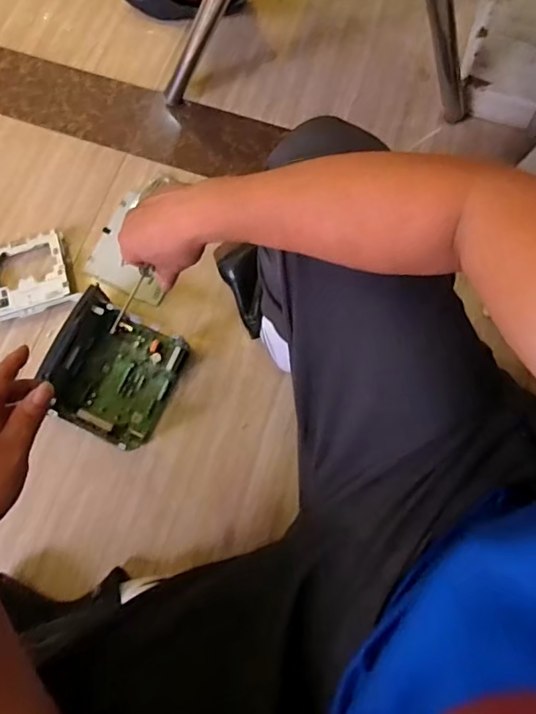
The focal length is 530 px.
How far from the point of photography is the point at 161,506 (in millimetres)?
882

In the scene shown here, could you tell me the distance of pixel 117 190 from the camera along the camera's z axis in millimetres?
953

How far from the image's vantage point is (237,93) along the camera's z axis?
3.227 feet

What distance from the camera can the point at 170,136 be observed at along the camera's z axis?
3.176ft

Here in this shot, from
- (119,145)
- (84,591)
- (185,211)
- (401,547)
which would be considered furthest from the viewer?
(119,145)

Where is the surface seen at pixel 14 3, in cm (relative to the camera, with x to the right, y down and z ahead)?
(-57.4, -79.7, 102.7)

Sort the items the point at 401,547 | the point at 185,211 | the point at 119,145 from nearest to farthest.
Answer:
the point at 185,211 < the point at 401,547 < the point at 119,145

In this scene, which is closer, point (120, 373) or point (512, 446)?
point (512, 446)

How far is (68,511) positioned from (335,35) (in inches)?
40.76

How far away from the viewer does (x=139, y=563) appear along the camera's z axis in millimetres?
861

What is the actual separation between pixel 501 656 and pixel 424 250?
9.05 inches

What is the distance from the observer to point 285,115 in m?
0.974

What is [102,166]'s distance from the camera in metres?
0.958

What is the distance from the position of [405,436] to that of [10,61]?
42.60 inches

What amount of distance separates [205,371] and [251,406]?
0.311 ft

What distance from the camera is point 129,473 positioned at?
88.8cm

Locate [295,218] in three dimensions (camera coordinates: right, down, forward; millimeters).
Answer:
(21, -111, 398)

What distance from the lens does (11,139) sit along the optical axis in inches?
37.74

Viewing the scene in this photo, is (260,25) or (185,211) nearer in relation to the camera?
(185,211)

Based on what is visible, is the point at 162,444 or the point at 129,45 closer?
the point at 162,444

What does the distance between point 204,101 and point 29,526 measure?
0.811 metres

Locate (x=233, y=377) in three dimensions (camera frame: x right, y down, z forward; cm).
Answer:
(-5.9, 2.4, 88.9)

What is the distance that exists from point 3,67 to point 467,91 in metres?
0.951
